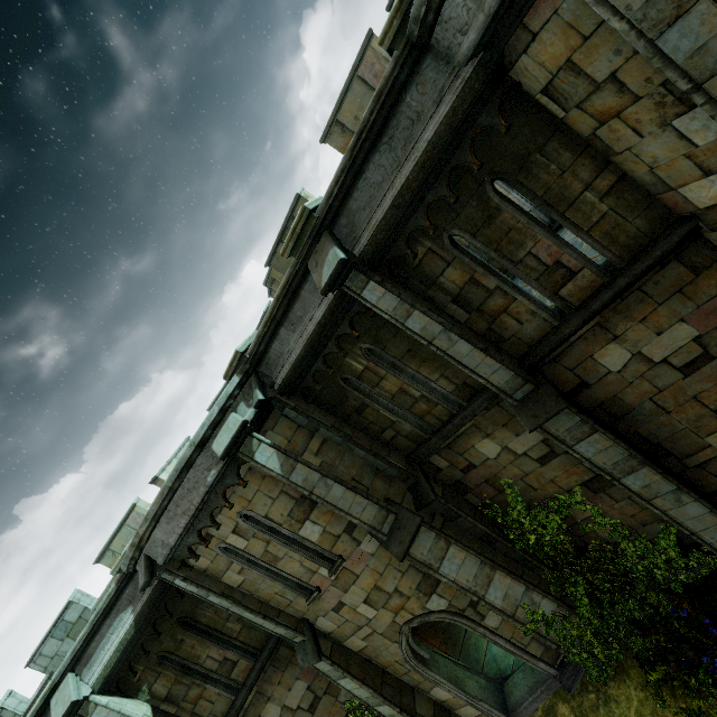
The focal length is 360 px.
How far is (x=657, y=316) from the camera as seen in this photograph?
5.74 meters

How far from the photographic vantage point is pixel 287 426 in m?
8.20

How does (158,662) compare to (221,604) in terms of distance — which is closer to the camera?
(221,604)

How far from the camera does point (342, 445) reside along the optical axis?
8.42m

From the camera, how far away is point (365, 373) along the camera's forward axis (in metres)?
7.70

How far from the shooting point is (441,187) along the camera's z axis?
5422 millimetres

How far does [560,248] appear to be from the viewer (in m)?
5.56

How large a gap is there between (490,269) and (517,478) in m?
4.94

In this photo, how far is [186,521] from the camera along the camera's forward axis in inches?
301

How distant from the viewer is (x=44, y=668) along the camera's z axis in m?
12.0

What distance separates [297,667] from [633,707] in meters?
8.16

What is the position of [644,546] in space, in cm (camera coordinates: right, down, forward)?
(615, 403, 770)

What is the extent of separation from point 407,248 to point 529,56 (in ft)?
8.96

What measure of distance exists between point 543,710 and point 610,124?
1232 cm

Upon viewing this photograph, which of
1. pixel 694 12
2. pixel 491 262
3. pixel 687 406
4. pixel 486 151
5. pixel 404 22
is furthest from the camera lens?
pixel 491 262

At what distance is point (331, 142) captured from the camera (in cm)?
859

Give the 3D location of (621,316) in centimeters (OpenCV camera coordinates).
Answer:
(431, -69, 589)

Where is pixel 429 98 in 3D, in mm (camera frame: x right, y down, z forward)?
(959, -3511, 4832)

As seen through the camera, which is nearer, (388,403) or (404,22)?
(404,22)

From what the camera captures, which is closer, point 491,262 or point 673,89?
point 673,89

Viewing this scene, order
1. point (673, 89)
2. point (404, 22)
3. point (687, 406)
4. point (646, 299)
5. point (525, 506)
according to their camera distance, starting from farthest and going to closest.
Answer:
point (525, 506) → point (687, 406) → point (646, 299) → point (404, 22) → point (673, 89)

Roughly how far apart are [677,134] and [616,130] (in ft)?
2.05

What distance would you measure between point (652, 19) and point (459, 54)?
2.00 metres
